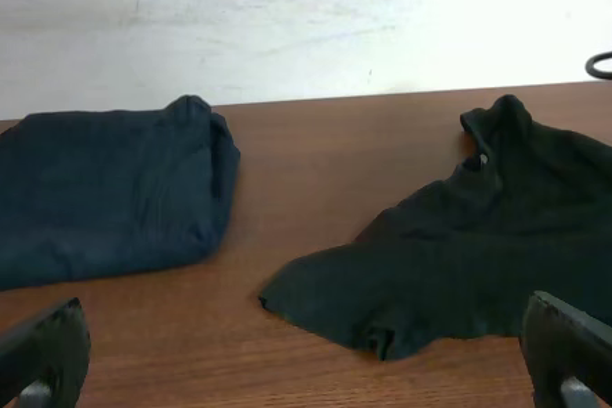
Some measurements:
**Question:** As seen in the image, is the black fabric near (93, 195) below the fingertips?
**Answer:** no

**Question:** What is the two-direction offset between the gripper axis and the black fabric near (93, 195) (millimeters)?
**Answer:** left: 179, then down: 119

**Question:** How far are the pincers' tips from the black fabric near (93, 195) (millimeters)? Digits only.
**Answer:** 330

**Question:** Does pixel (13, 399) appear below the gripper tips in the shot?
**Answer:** yes

